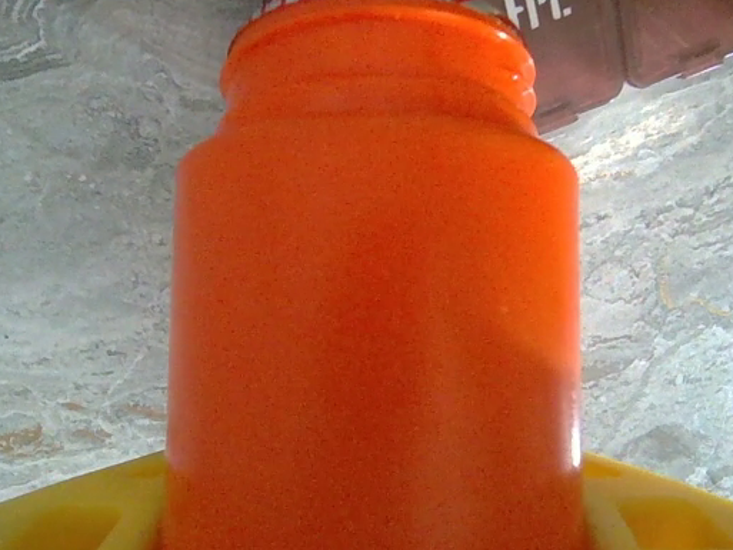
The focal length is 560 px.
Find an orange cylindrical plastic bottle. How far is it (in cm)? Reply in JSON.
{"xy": [375, 439], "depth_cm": 5.2}
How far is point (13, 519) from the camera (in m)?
0.06
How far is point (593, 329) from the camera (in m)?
0.15
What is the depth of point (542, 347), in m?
0.06
